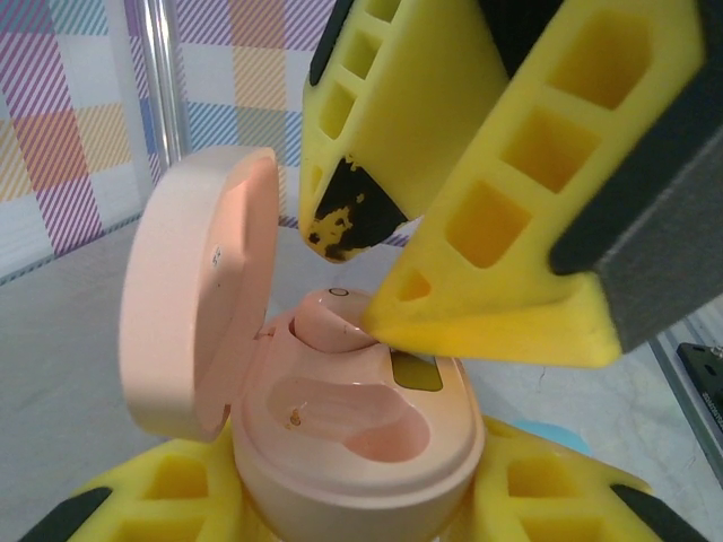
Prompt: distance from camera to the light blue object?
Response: around 12.5 inches

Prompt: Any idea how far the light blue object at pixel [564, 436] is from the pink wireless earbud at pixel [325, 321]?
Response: around 12.0 inches

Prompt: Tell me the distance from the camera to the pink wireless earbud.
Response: around 3.2 inches

